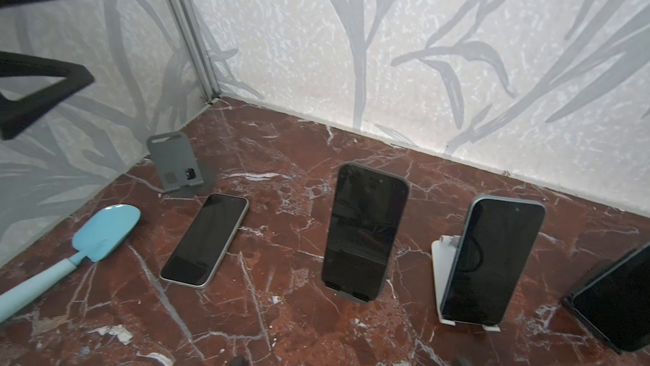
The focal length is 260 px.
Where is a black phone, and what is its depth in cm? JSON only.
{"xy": [372, 193], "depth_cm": 25.6}
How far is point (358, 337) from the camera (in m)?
0.320
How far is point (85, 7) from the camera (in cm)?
42.7
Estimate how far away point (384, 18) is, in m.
0.433
